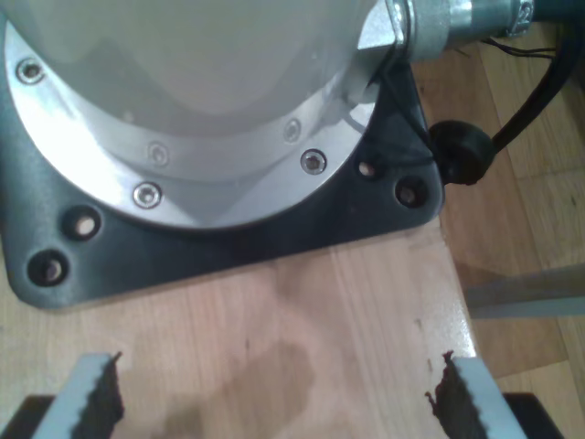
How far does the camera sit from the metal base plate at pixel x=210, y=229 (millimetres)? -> Roughly 176 mm from the viewpoint.
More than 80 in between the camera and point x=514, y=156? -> Nope
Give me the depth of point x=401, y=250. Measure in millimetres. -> The camera is 196 mm from point x=401, y=250.
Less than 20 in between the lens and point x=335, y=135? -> Yep
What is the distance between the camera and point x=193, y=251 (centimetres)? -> Maybe 18.1 cm.
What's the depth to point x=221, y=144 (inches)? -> Approximately 5.8 in.
